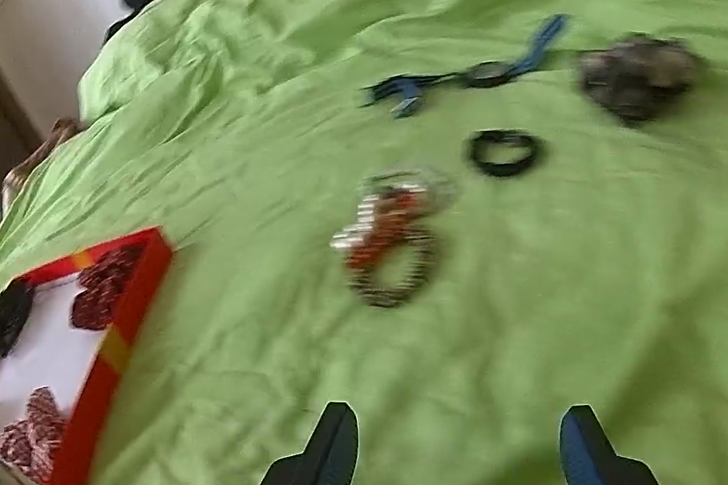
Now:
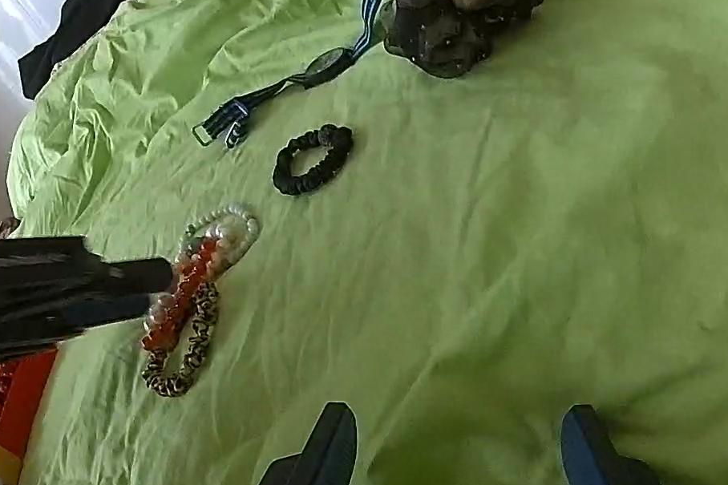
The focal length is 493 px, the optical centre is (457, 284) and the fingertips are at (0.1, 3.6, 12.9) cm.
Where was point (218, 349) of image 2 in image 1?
[438, 277]
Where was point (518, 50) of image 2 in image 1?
[671, 121]
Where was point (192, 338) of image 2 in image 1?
[413, 264]
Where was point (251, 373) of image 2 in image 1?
[482, 299]
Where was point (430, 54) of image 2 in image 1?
[619, 108]
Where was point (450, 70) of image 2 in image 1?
[626, 122]
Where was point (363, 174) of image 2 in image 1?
[559, 177]
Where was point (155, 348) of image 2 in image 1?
[361, 266]
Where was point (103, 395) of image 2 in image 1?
[283, 298]
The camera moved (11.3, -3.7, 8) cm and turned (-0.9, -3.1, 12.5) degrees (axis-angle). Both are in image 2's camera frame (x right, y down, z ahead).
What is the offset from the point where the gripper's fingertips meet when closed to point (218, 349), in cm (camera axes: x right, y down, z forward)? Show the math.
In image 1: (438, 277)
Lens distortion: too large to triangulate
Depth ≈ 20.4 cm
Right of the camera ≈ -10.9 cm
Down from the camera ≈ 3.0 cm
From the fingertips = (right, down, depth) − fingertips = (-10.9, 3.0, 20.4) − (0.1, 3.6, 12.9) = (-11.0, -0.6, 7.5) cm
Would the fingertips close on that exact spot? no
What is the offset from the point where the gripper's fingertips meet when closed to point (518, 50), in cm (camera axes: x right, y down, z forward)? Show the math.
In image 1: (671, 121)
Lens distortion: too large to triangulate
Depth ≈ 22.7 cm
Right of the camera ≈ 3.0 cm
Down from the camera ≈ -11.8 cm
From the fingertips = (right, down, depth) − fingertips = (3.0, -11.8, 22.7) − (0.1, 3.6, 12.9) = (2.9, -15.4, 9.8) cm
Would the fingertips close on that exact spot? no
